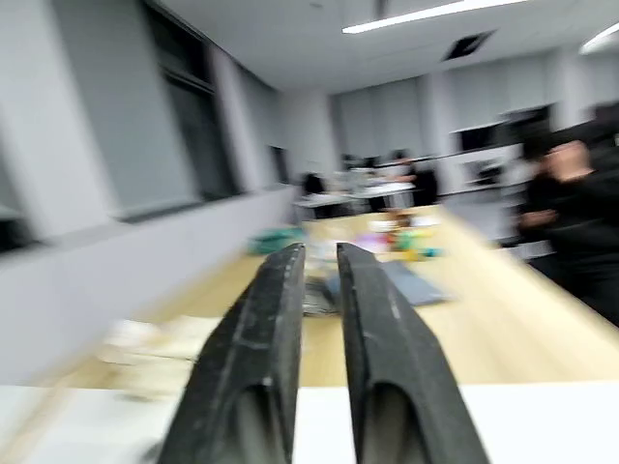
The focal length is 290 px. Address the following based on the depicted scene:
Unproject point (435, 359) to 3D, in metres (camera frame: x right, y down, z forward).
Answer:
(0.024, 0.024, 0.060)

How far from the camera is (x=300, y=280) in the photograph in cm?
8.5

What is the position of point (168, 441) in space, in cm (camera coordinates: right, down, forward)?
(-2.5, 3.4, 5.0)

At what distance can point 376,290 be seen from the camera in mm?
69

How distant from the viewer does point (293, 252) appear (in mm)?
87

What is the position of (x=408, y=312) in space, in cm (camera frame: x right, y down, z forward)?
(2.0, 1.6, 6.5)

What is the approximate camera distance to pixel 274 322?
0.206 feet

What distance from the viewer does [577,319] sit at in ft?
1.821

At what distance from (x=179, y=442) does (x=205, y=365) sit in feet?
0.043

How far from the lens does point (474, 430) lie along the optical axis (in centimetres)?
5.1

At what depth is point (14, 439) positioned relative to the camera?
501mm

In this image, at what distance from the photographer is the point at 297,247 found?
0.303ft

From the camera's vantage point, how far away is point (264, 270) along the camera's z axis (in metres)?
0.077
